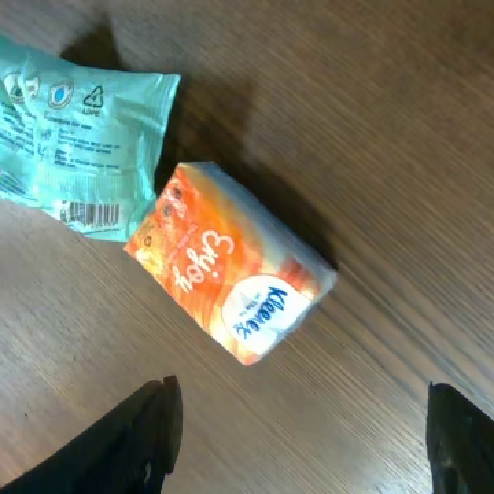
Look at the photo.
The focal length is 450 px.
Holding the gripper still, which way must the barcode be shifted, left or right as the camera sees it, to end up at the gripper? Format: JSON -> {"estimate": "right"}
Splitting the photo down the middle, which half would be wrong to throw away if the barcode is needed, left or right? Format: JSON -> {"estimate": "left"}
